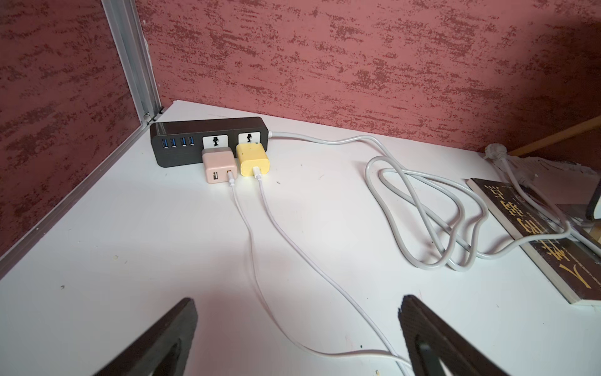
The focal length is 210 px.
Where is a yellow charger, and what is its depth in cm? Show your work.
Location: (251, 152)
Endpoints: (238, 160), (267, 157)
Size in pixels = sqrt((267 - 238)**2 + (160 - 157)**2) = 29 px
Physical size ~ 4.0 cm
Depth = focal length * physical size / size in pixels = 210 * 4.0 / 29 = 29.0 cm
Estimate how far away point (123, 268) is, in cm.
19.6
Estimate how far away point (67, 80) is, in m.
0.274
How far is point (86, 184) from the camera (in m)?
0.312
